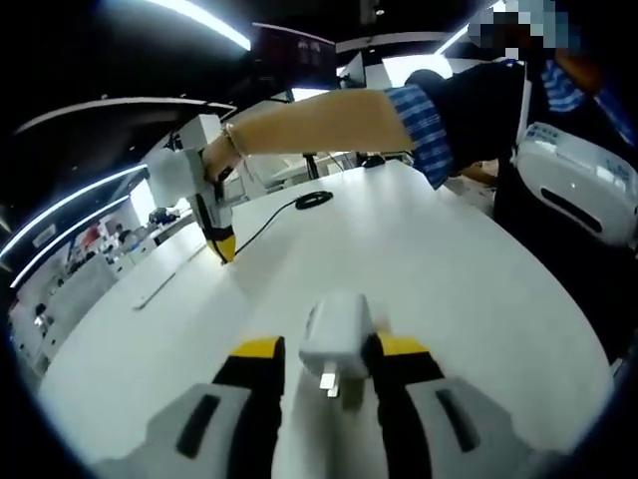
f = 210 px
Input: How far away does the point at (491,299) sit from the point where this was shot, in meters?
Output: 0.112 m
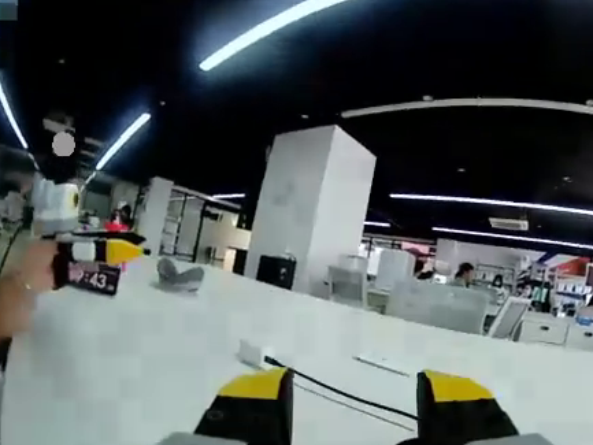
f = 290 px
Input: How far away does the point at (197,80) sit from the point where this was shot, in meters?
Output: 3.122 m
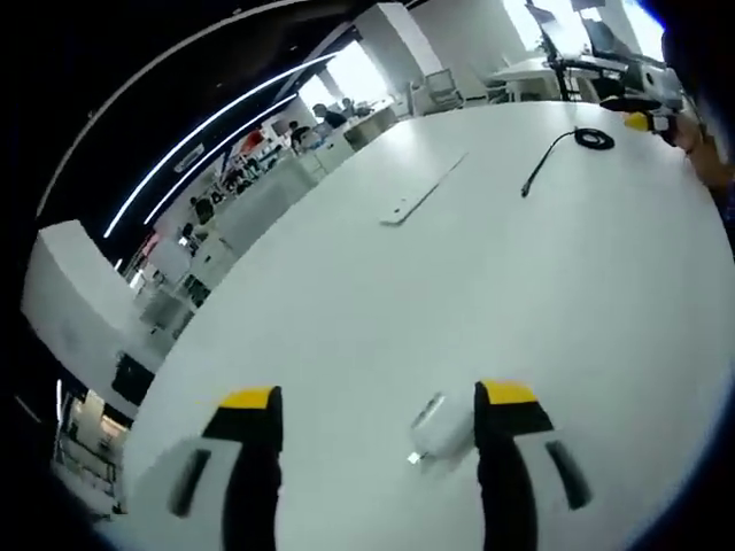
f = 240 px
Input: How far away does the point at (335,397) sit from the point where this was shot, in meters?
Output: 0.237 m
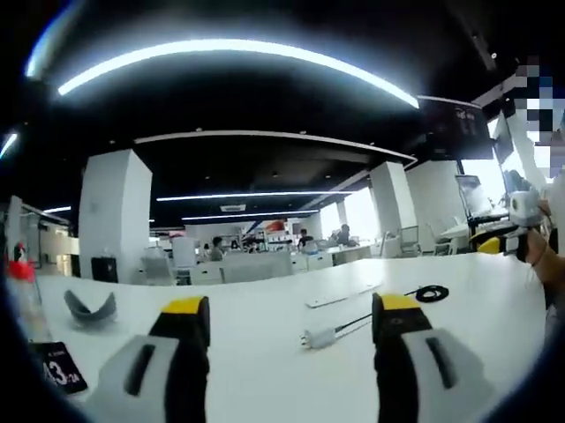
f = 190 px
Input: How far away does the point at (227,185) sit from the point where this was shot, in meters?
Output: 4.519 m
